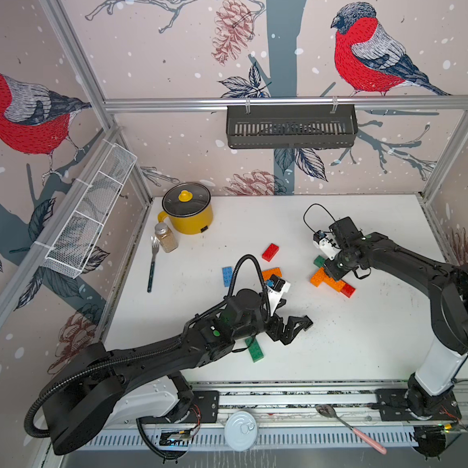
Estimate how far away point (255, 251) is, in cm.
104.9
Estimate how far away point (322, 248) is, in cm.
87.6
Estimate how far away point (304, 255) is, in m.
1.043
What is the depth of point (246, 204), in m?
1.250
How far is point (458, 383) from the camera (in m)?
0.642
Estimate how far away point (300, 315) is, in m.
0.905
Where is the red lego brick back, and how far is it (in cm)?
(270, 251), 103.4 cm
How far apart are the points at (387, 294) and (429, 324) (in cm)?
43.2
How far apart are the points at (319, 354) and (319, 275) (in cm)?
23.7
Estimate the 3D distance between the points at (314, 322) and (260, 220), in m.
0.439
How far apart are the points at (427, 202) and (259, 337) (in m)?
0.918
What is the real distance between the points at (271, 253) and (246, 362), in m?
0.354
